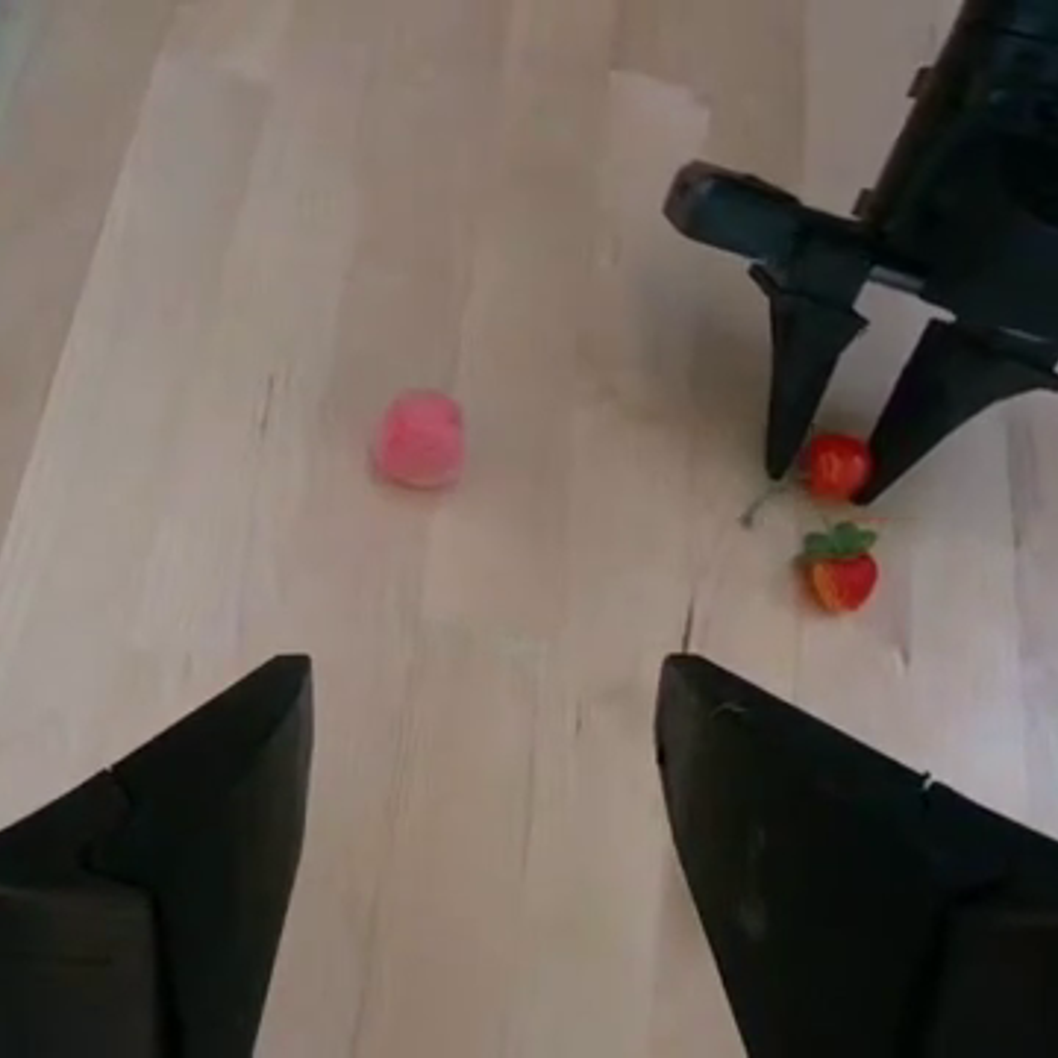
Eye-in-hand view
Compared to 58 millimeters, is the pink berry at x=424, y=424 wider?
no
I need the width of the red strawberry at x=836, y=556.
26 millimeters
